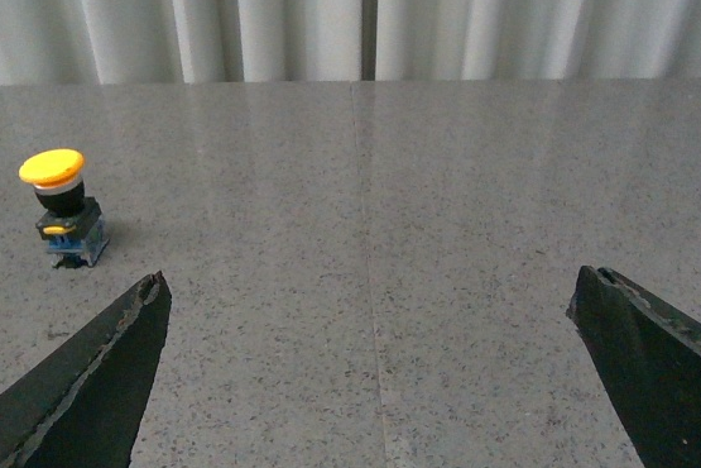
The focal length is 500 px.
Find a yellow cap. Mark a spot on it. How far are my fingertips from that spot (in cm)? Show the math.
Where the fingertips would meet: at (355, 285), depth ≈ 10.0 cm
Yellow cap: at (53, 167), depth ≈ 31.5 cm
Ahead = object depth - fingertip depth = 31.5 - 10.0 = 21.5 cm
Right of the fingertips ≈ -17.3 cm
Down from the fingertips ≈ -2.6 cm
Straight-line distance = sqrt(ahead^2 + right^2 + down^2) = sqrt(21.5^2 + (-17.3)^2 + (-2.6)^2) = 27.7 cm
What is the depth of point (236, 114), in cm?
56.9
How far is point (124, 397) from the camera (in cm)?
8.1
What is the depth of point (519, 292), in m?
0.322
